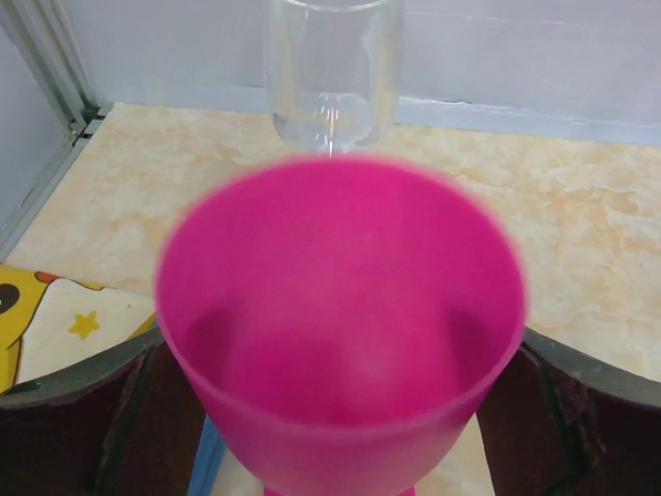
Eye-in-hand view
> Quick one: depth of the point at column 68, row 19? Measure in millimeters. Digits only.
402
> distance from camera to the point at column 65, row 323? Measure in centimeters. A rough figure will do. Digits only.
25
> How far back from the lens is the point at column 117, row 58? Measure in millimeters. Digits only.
428
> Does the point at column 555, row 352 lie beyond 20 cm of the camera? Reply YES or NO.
NO
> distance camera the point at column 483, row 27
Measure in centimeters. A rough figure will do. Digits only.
37
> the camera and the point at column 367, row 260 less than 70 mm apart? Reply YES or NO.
NO
